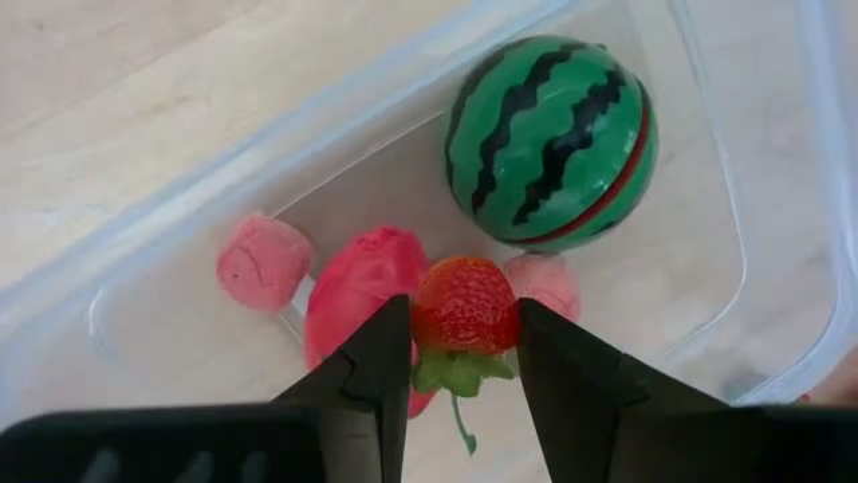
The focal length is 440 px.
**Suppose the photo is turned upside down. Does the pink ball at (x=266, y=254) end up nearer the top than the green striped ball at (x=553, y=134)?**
yes

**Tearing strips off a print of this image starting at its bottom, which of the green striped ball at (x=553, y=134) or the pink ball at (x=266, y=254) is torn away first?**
the pink ball

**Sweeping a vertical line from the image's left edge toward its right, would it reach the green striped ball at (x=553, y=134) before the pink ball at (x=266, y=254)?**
no

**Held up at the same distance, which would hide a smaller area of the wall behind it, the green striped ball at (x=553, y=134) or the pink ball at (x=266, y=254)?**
the pink ball

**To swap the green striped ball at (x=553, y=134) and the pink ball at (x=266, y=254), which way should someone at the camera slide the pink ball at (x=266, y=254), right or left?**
right

